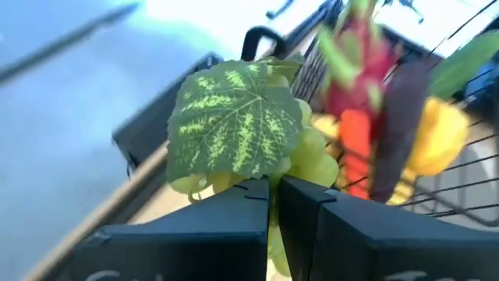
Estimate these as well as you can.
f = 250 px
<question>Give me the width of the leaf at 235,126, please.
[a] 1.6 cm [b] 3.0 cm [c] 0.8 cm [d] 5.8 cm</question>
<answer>[d]</answer>
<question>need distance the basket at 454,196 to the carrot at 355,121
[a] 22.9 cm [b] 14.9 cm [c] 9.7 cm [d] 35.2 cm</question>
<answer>[a]</answer>
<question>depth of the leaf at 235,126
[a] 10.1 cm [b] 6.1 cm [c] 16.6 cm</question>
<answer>[a]</answer>
